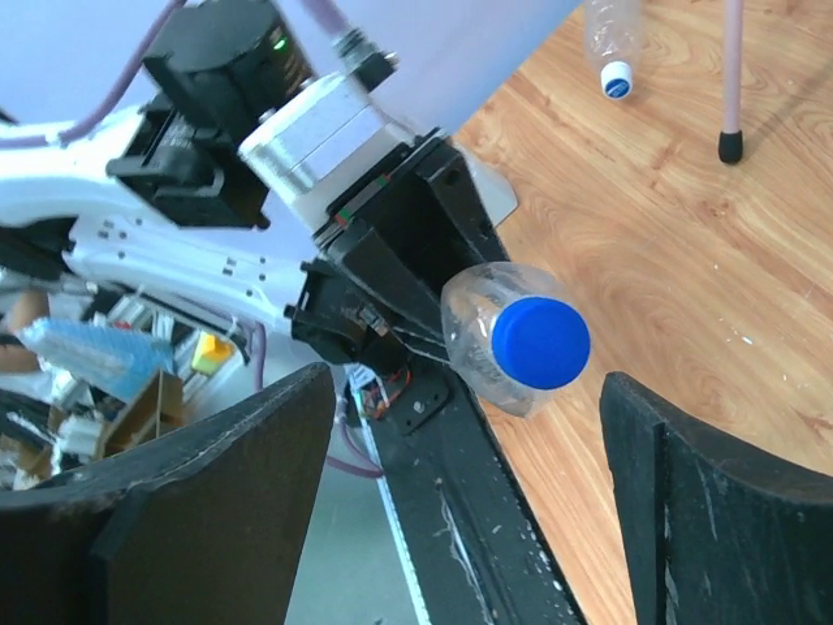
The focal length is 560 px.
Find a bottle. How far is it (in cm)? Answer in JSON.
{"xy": [514, 326], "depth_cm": 17.7}
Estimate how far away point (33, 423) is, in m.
2.802
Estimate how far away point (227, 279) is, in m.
0.499
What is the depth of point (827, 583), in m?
0.053
